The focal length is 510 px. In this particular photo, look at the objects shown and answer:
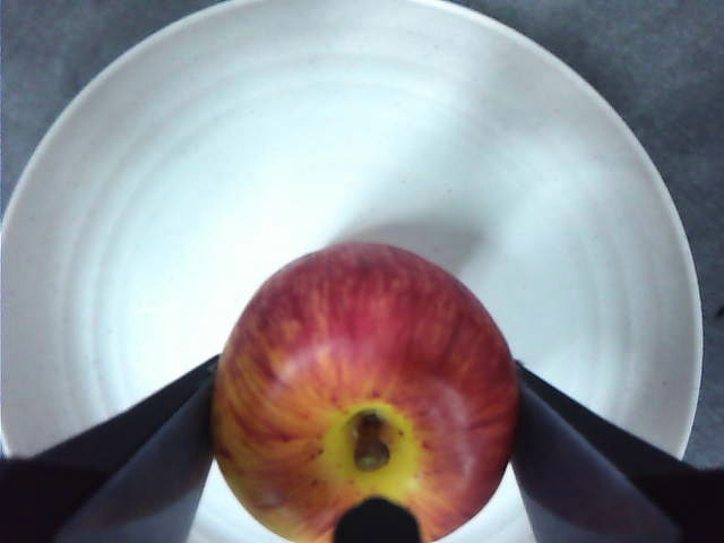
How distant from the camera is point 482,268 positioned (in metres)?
0.166

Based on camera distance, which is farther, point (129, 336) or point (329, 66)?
point (129, 336)

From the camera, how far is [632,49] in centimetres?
15.7

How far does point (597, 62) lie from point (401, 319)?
0.114 meters

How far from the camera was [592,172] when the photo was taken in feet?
0.476

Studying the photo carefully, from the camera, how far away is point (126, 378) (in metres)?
0.168

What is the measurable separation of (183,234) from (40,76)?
0.068 m

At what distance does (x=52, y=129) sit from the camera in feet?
0.455

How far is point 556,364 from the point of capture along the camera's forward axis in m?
0.167

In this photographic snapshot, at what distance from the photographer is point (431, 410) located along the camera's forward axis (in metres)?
0.100

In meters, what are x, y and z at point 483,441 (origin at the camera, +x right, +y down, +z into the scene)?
(0.023, 0.035, 0.103)

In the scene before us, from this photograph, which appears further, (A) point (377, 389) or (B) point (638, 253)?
(B) point (638, 253)

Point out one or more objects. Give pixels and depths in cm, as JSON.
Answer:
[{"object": "apple", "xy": [367, 384], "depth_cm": 9.7}, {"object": "plate", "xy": [226, 171], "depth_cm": 16.2}]

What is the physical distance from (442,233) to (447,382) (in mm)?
74

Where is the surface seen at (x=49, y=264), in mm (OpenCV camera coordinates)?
(-96, -2, 154)

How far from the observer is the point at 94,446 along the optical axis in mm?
83

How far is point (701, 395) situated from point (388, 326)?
0.130m

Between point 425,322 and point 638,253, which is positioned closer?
point 425,322
